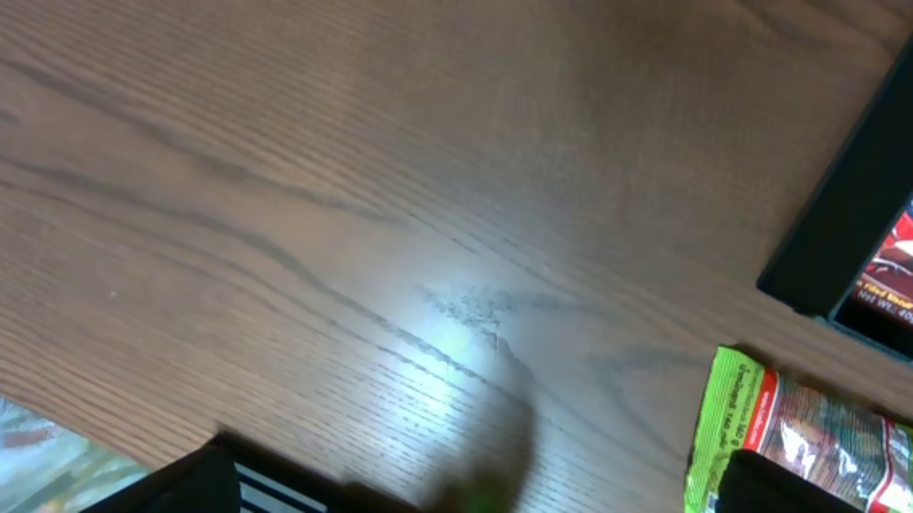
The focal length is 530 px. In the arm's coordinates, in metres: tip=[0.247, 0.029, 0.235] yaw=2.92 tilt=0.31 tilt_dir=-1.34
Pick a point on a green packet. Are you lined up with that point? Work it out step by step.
Green packet: at (908, 476)
Where the gripper would land: (524, 275)
Offset right in the image ≈ 0.219 m
Offset up in the image ≈ -0.102 m
Image right, in the arm's axes = (cos(yaw), sin(yaw)) = (cos(2.92), sin(2.92)) = (-0.976, 0.220)
Image up, in the arm's axes = (-sin(yaw), cos(yaw)) = (-0.220, -0.976)
Move = offset right × image right + offset up × image up = 0.219 × (-0.976, 0.220) + (-0.102) × (-0.220, -0.976) = (-0.191, 0.148) m
New position = tip + move = (0.247, 0.029) + (-0.191, 0.148) = (0.056, 0.177) m
Distance to move = √((-0.191)² + 0.148²) = 0.242 m
Lined up (within 0.02 m)? 0.242 ≥ 0.02, so no
